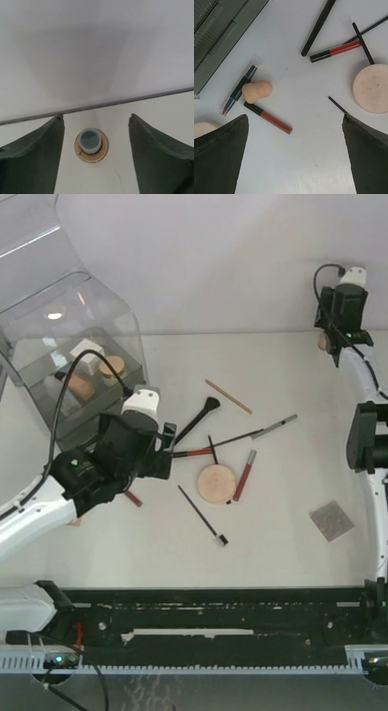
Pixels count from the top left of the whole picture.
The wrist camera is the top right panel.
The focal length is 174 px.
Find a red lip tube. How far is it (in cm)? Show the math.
Position in the image: (272, 118)
Opposite edges: (244, 102), (291, 131)
Apparent size = √((291 - 244)² + (131 - 102)²) = 55 px
True size ≈ 10.3 cm
Distance = focal length · true size / apparent size = 174 · 10.3 / 55 = 32.6 cm
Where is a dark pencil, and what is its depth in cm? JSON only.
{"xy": [240, 87], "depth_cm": 33.0}
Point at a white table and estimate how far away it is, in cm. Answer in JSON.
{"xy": [294, 161], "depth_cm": 32.6}
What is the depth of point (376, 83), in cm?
30.2
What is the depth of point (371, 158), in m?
0.091
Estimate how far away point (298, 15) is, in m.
0.342
